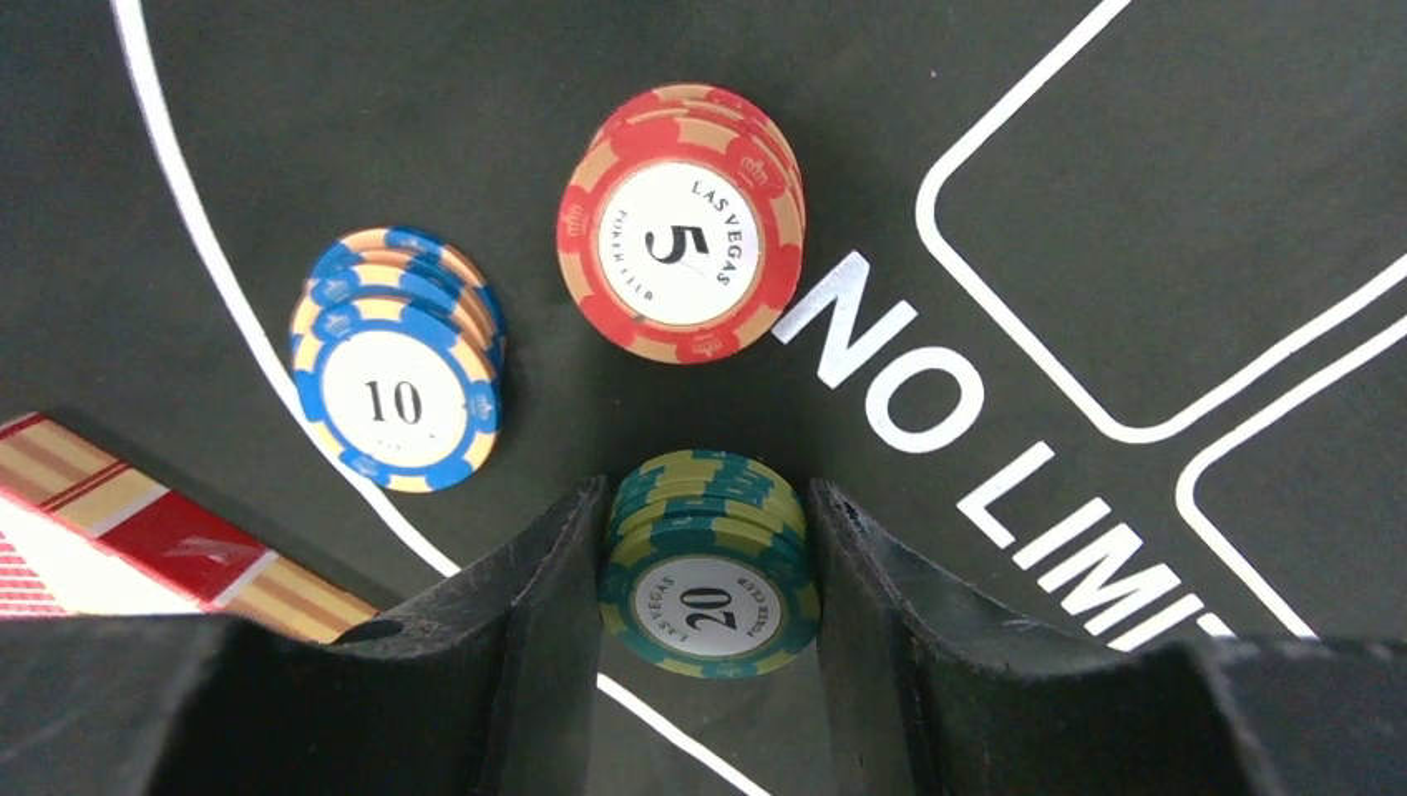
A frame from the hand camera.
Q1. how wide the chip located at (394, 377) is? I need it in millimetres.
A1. 39 millimetres

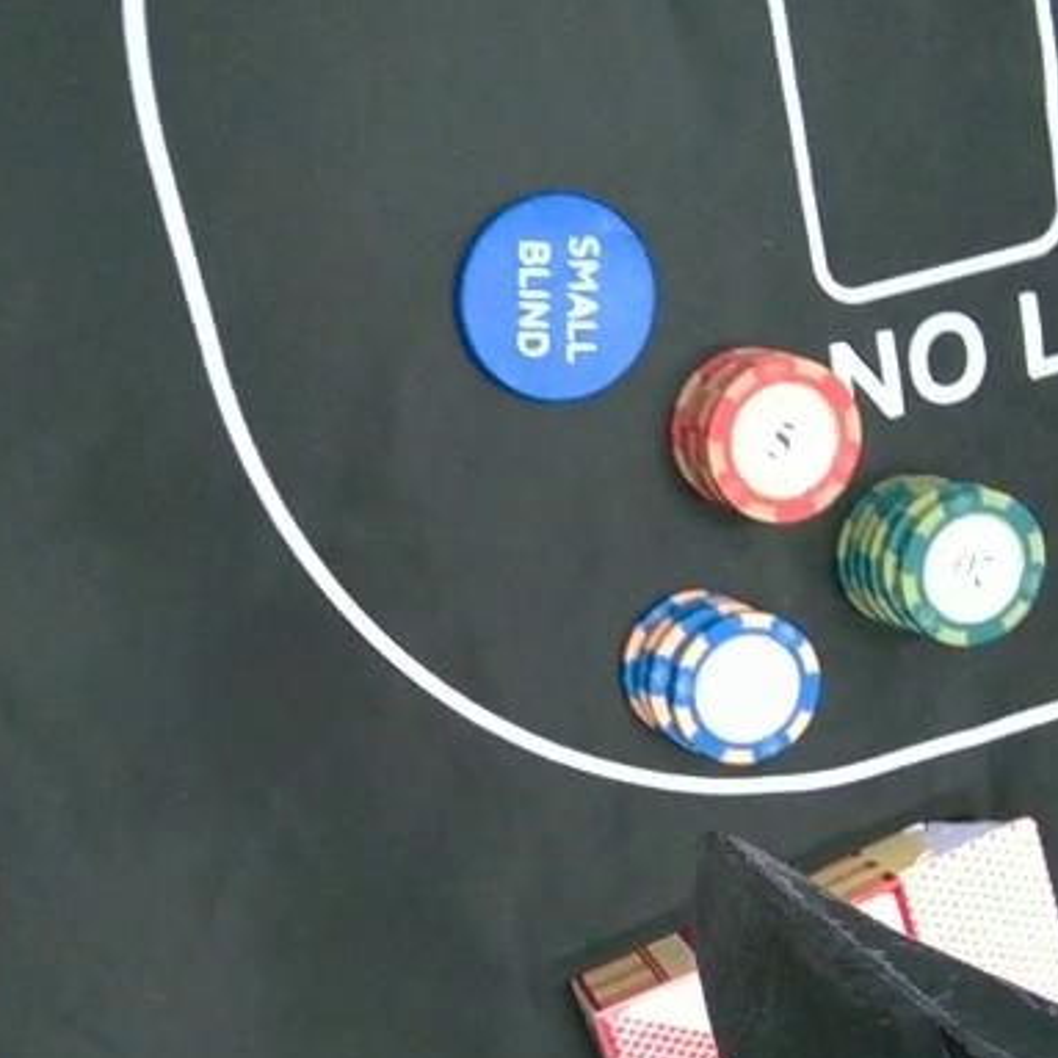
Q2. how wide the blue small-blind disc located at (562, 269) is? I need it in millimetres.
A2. 49 millimetres

